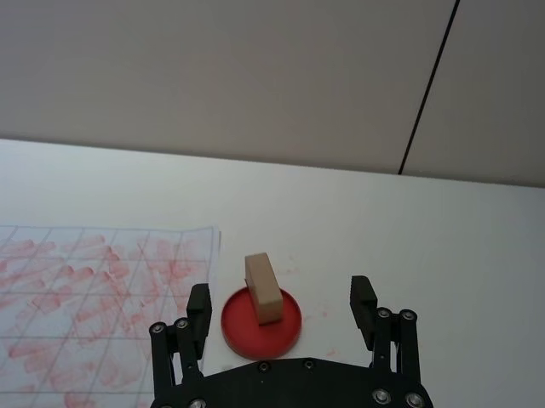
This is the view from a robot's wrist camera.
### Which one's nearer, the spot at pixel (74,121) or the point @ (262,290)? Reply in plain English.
That's the point @ (262,290).

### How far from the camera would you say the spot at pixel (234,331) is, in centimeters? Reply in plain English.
Around 25.6 cm.

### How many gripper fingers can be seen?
Two gripper fingers can be seen.

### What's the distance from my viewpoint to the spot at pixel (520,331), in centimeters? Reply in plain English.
27.9 cm or so.

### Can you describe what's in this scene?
A light wooden block rests on a small round object on a white surface, with a dark gripper open around it. To the left is a sheet of paper with a grid and smudgy marks. A pale wall or panel with a dark line stands behind.

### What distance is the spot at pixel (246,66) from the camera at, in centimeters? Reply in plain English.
The depth is 36.4 cm.

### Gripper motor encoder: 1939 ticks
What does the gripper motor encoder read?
1939 ticks

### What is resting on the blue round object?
A wooden block, but the round object is red.

